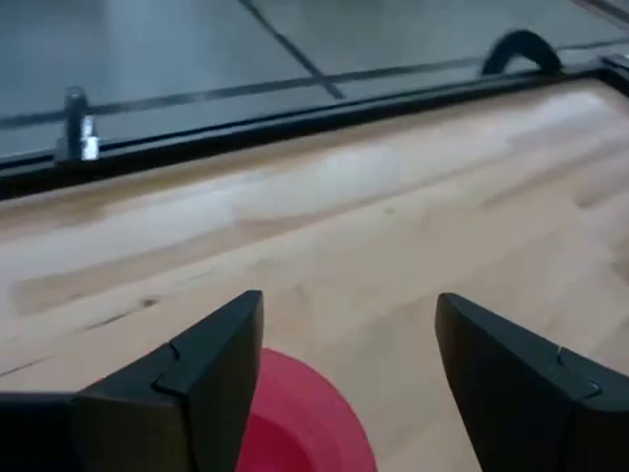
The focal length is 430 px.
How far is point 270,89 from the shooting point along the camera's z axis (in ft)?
6.980

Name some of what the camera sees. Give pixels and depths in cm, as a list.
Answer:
- bowl (296,420): 22.5 cm

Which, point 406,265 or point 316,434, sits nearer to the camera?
point 316,434

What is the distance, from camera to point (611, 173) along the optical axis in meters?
0.483

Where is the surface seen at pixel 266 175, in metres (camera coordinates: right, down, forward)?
(-0.040, -0.051, 0.353)

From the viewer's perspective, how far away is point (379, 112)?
44.1 cm

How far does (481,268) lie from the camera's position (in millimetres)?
337

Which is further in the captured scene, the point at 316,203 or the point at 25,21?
the point at 25,21

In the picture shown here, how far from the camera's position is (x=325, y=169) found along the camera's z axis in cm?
37.4

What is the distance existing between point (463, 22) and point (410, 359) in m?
3.788

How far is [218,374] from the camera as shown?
0.072 meters

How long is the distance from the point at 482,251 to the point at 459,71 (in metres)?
2.807

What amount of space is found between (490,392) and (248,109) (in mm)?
2015

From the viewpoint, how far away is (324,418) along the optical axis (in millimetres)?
228

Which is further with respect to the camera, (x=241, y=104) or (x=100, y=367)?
(x=241, y=104)

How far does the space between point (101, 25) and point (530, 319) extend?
8.277 ft

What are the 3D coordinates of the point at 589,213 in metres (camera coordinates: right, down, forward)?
(0.276, -0.023, 0.420)

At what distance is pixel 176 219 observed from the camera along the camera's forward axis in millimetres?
303
